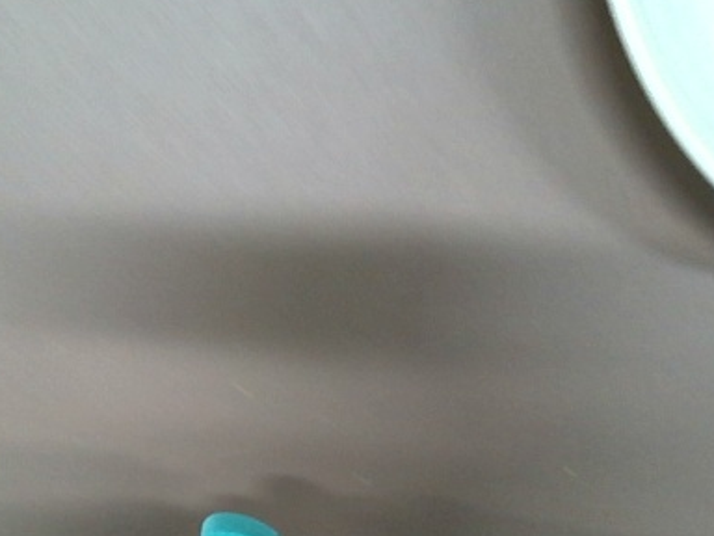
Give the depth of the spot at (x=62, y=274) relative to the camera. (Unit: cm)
17.6
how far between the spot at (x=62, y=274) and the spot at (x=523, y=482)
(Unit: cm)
13.3
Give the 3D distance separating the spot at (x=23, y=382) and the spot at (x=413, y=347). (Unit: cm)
10.2
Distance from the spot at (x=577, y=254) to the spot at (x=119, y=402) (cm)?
12.3
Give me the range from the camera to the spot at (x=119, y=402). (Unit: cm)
18.3
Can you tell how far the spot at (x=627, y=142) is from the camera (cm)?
18.4
